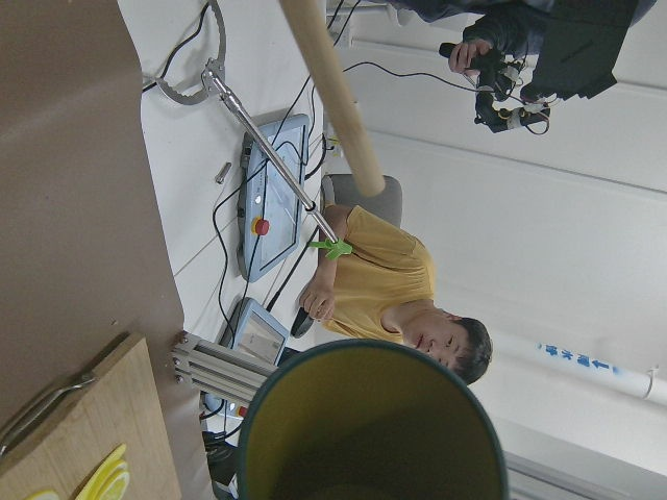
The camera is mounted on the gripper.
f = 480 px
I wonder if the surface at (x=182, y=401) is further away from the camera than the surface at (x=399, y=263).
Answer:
no
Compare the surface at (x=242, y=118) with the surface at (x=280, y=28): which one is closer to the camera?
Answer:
surface at (x=242, y=118)
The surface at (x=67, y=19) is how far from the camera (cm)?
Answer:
33.4
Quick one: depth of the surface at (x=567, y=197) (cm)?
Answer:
229.0
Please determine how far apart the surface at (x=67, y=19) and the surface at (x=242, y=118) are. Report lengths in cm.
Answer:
39.7
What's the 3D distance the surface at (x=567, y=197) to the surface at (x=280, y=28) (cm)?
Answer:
188.2
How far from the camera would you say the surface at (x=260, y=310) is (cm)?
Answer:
100.5
